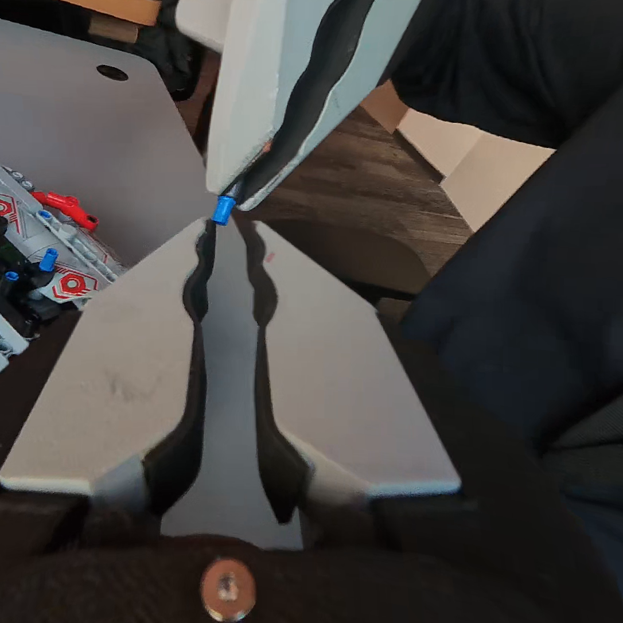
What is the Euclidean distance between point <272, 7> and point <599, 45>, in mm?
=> Point <272, 7> and point <599, 45> sit about 301 millimetres from each other.
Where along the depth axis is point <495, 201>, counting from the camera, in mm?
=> From the lens, point <495, 201> is about 2681 millimetres away.
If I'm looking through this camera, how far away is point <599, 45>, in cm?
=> Relative to the camera, point <599, 45> sits at a depth of 32.2 centimetres.
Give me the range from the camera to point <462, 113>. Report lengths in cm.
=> The camera is separated from point <462, 113> by 40.4 centimetres.
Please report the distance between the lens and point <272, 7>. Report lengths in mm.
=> From where the picture was taken, point <272, 7> is about 112 millimetres away.
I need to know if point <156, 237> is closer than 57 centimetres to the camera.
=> Yes.
